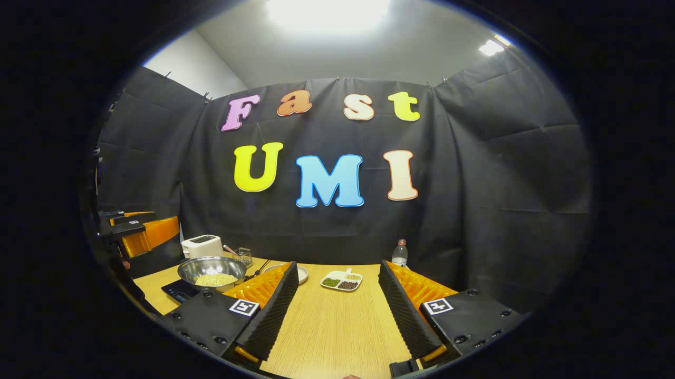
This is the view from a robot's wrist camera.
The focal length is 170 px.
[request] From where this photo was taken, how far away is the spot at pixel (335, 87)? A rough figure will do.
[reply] 40 inches
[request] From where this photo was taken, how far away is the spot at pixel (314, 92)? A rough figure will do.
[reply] 39 inches
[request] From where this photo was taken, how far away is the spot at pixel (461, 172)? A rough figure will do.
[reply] 30 inches
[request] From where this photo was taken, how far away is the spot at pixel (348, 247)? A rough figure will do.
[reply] 34 inches
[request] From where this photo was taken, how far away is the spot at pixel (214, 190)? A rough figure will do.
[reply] 35 inches
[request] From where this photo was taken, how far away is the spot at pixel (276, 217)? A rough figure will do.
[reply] 35 inches
